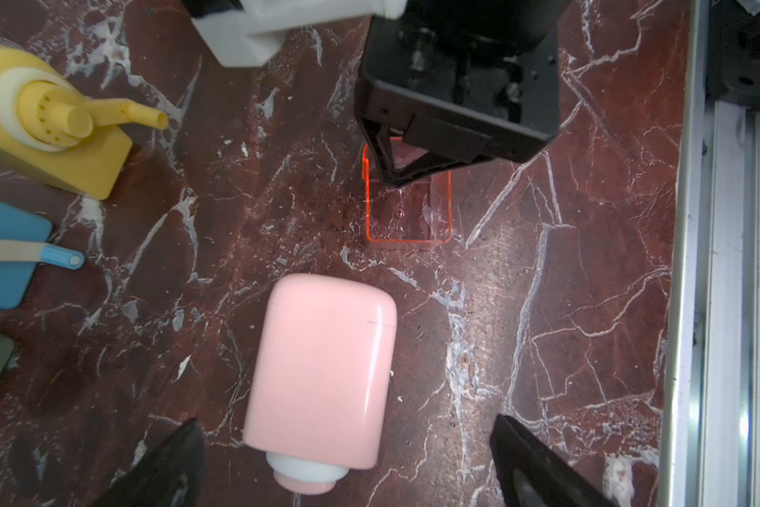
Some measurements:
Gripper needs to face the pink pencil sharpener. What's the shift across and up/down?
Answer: Left: 0.010 meters, up: 0.001 meters.
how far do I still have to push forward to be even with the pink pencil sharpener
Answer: Approximately 0.019 meters.
